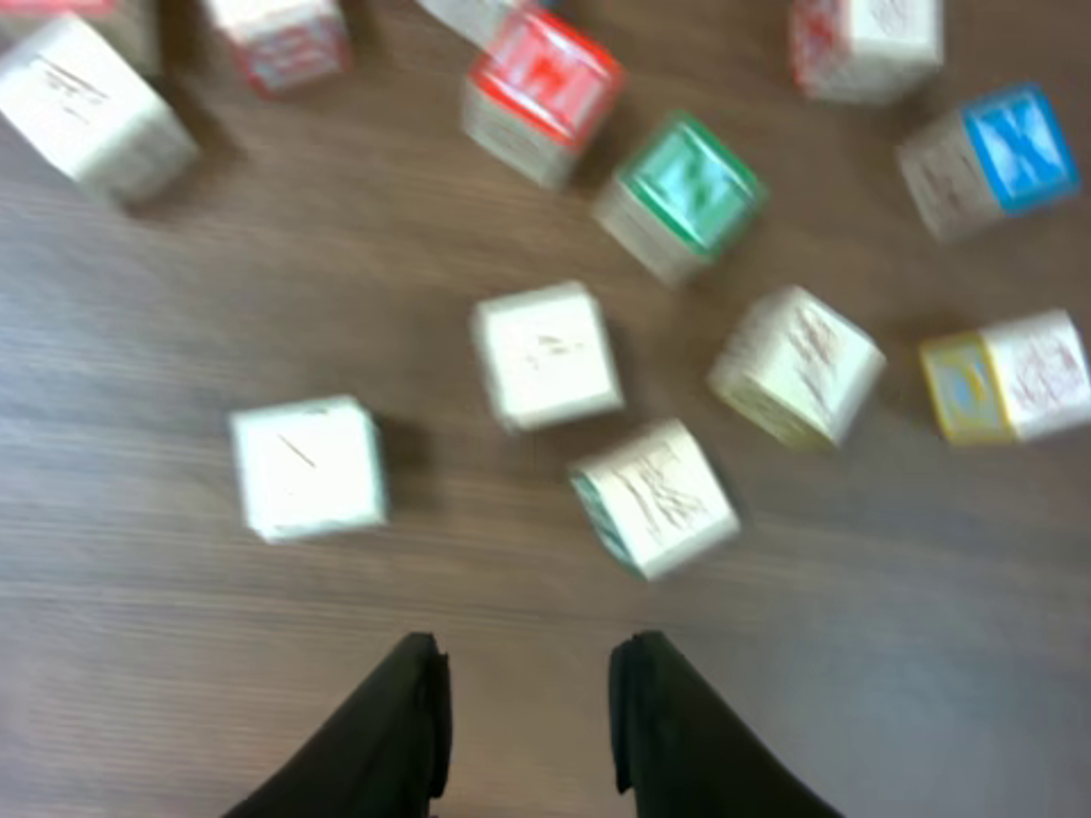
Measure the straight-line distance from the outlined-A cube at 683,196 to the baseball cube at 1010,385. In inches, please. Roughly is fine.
roughly 4 inches
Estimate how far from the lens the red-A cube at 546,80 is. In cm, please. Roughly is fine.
roughly 20 centimeters
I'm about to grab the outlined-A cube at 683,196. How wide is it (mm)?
roughly 39 millimeters
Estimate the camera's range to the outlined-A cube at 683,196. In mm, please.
roughly 204 millimeters
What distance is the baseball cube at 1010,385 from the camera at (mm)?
roughly 216 millimeters
